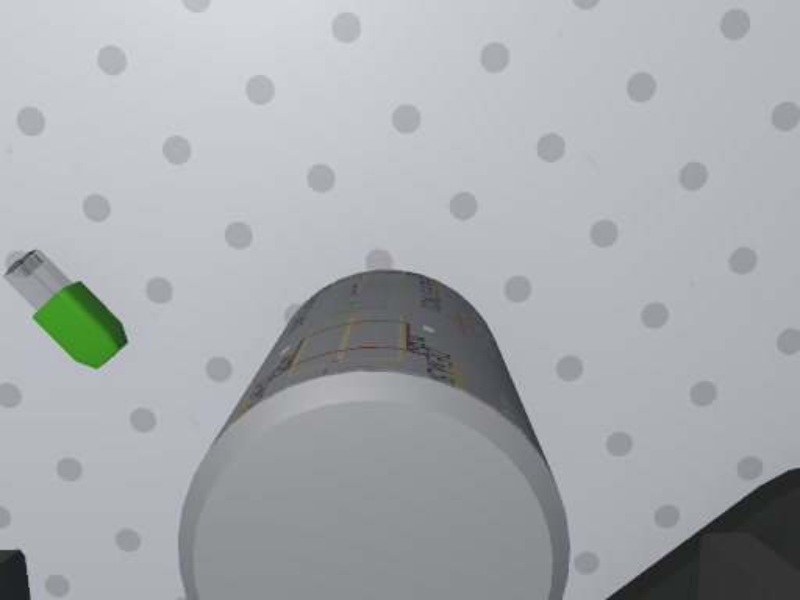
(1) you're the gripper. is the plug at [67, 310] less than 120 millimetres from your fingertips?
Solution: No.
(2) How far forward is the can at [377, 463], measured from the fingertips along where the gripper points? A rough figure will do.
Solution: 15 millimetres.
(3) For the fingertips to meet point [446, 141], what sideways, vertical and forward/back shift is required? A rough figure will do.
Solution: Right 18 millimetres, up 75 millimetres and forward 123 millimetres.
